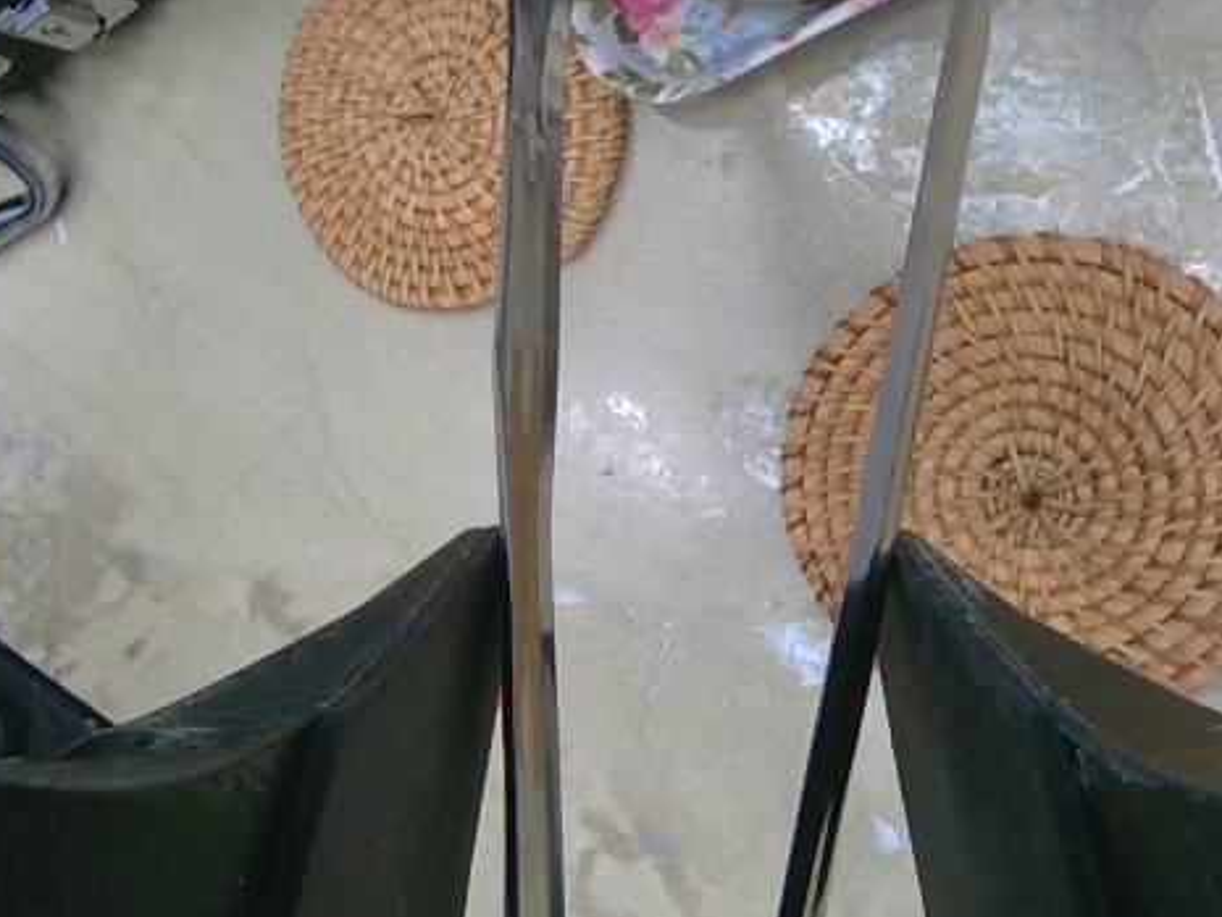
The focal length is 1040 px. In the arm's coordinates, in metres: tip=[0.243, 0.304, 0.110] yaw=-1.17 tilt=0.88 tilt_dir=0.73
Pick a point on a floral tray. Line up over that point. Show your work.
Floral tray: pixel (666, 38)
Spot straight below the gripper: (844, 485)
Offset right in the picture ~ -0.041 m
Offset up in the picture ~ 0.102 m
Picture right, in the arm's axes = (cos(yaw), sin(yaw)) = (cos(-1.17), sin(-1.17)) = (0.390, -0.921)
Picture up, in the arm's axes = (-sin(yaw), cos(yaw)) = (0.921, 0.390)
Move = offset right * picture right + offset up * picture up = -0.041 * (0.390, -0.921) + 0.102 * (0.921, 0.390) = (0.078, 0.078) m
Target = tip + move = (0.243, 0.304) + (0.078, 0.078) = (0.321, 0.382) m
Length of the move = sqrt(0.078**2 + 0.078**2) = 0.110 m
Lined up already (within 0.02 m)? 0.110 >= 0.02, so no
